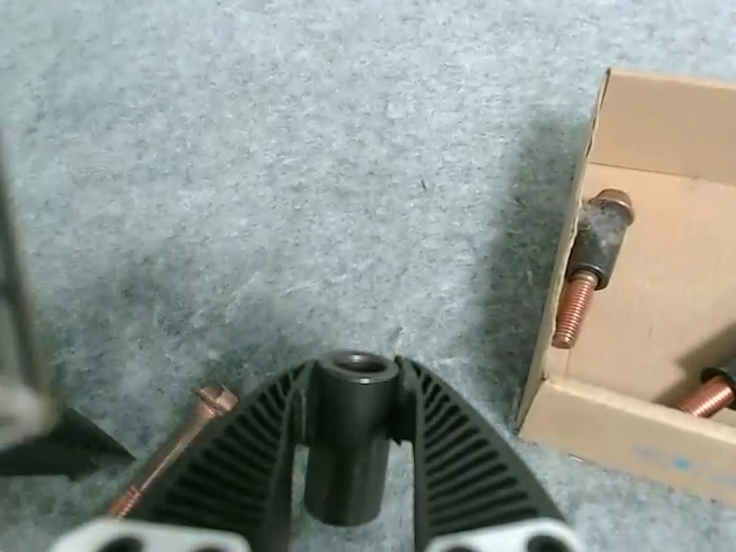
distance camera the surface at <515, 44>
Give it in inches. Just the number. 12.1
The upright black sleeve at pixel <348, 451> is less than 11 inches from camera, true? yes
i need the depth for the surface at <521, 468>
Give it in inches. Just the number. 3.5
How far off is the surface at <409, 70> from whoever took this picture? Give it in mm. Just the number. 305
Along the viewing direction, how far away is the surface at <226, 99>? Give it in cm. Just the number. 30.7
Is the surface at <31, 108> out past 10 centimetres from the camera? yes
